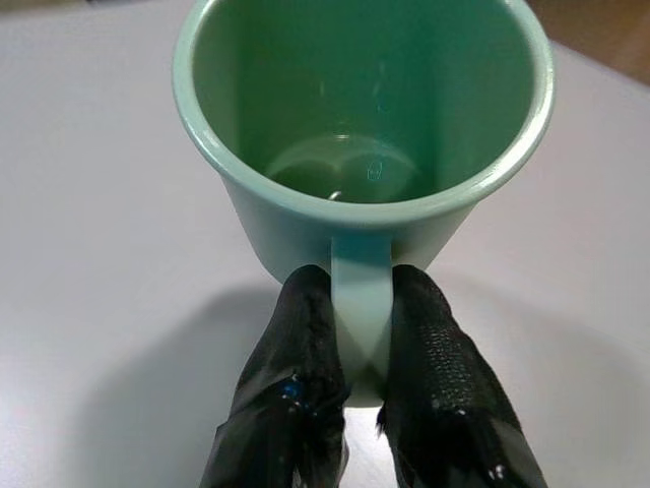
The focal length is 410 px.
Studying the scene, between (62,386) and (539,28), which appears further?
(62,386)

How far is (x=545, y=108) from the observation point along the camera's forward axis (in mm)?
79

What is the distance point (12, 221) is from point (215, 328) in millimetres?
128

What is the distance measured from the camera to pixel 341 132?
157mm

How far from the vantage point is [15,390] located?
172 millimetres

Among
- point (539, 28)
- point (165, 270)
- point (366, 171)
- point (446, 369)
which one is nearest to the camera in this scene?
point (446, 369)

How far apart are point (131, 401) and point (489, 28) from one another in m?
0.189

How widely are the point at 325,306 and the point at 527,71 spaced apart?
0.210 ft

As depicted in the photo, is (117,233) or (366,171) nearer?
(366,171)

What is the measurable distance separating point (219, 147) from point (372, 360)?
0.157ft

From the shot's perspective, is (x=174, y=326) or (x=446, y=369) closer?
(x=446, y=369)

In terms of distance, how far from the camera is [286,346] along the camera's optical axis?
6.6 centimetres

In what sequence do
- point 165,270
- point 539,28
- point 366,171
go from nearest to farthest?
point 539,28
point 366,171
point 165,270

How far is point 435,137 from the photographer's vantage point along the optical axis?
0.138m

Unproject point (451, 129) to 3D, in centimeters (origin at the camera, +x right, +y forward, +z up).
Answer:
(3.9, 12.8, 3.4)

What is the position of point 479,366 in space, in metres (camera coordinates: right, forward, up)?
(0.024, 0.064, -0.020)

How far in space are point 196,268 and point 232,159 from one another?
0.153 meters

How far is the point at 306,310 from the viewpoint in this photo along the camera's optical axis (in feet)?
0.236

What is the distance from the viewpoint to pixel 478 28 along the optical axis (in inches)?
3.86

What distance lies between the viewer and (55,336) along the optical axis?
0.619ft

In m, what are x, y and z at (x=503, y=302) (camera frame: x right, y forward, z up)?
(0.092, 0.215, -0.033)

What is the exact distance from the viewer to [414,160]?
153 millimetres

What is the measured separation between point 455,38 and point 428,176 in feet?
0.173
